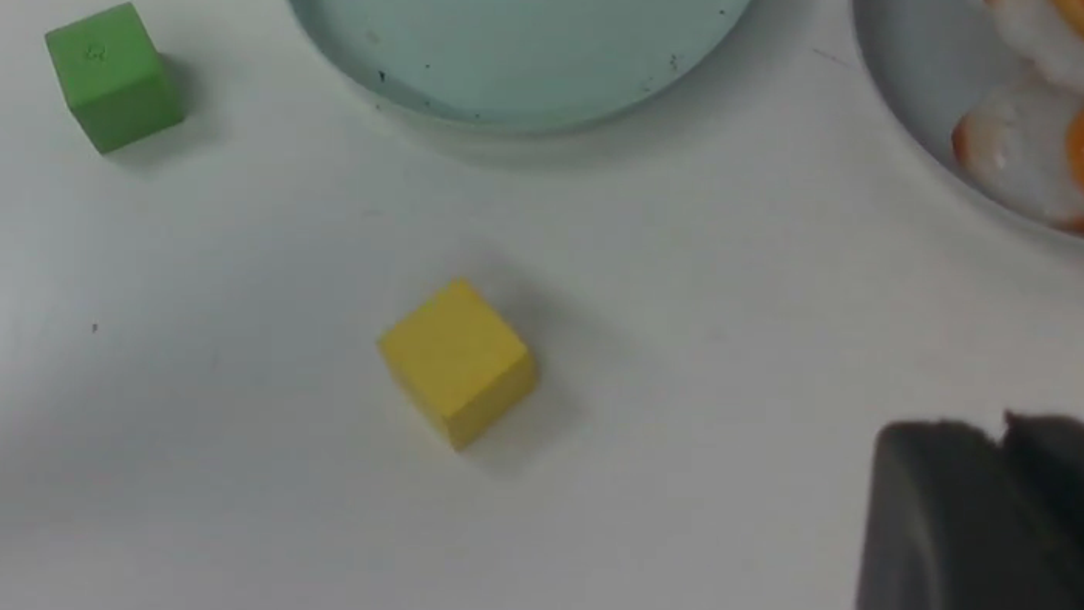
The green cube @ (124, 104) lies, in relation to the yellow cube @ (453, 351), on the left side of it in the image.
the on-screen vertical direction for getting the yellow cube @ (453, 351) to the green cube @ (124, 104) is up
